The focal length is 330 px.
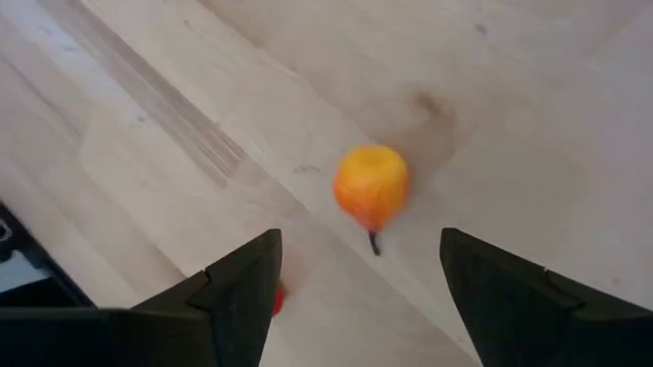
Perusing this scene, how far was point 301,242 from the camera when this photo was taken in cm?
18.1

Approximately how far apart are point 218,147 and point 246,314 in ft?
0.43

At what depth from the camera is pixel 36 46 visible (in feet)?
0.74

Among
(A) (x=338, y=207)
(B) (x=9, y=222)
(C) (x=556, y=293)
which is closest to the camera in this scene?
(C) (x=556, y=293)

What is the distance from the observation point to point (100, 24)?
0.20 m

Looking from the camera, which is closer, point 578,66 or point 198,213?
point 578,66

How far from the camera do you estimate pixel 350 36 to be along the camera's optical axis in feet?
0.47

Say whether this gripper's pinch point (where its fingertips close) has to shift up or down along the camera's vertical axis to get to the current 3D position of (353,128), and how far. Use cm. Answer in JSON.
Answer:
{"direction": "up", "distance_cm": 4.4}

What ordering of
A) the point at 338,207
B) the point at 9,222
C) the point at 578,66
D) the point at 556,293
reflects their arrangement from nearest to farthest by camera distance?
1. the point at 556,293
2. the point at 578,66
3. the point at 338,207
4. the point at 9,222

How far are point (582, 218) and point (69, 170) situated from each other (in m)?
0.32

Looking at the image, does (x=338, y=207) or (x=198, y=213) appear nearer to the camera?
(x=338, y=207)

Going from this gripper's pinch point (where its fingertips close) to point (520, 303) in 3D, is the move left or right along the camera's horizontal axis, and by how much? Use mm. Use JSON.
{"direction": "right", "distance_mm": 30}

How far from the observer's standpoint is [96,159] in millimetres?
229

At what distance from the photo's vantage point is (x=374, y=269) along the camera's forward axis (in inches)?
6.61

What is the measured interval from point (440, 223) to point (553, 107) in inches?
2.53

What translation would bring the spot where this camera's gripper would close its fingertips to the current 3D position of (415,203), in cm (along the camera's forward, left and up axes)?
(4.3, -3.0, 0.9)

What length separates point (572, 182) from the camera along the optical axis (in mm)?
126

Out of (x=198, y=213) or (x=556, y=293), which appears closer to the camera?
(x=556, y=293)

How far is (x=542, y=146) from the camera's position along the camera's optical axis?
127 mm

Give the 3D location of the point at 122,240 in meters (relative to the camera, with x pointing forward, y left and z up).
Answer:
(0.240, 0.152, -0.042)

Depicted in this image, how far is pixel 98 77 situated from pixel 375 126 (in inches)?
7.31

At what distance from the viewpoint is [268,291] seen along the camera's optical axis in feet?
0.29

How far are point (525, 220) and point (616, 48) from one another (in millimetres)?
69

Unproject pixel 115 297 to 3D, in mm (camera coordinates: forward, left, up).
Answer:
(261, 171, -92)

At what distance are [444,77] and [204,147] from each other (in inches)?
5.28

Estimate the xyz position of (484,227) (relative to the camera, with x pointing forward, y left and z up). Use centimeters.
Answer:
(14.3, -6.9, -1.9)

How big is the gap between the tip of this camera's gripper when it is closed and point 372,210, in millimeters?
25
